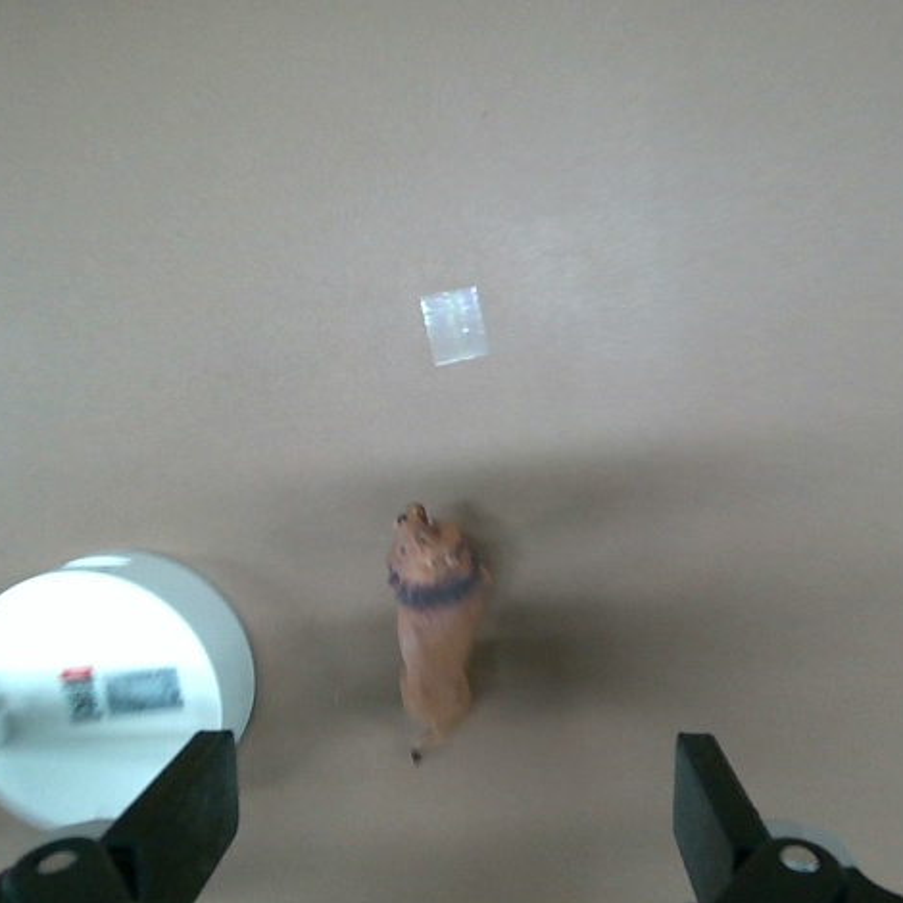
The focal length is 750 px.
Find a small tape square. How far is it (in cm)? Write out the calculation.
Position in the image: (454, 327)
Opposite edges: (447, 290), (463, 361)
Size in the image = √((463 − 447)² + (361 − 290)²) = 73 px
Actual size ≈ 3.1 cm
Distance = focal length × actual size ÷ size in the image = 750 × 3.1 ÷ 73 = 31.8 cm
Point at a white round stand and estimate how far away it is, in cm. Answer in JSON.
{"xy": [97, 684], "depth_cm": 31.8}
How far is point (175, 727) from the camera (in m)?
0.321
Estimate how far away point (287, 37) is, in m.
0.304
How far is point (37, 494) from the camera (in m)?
0.335
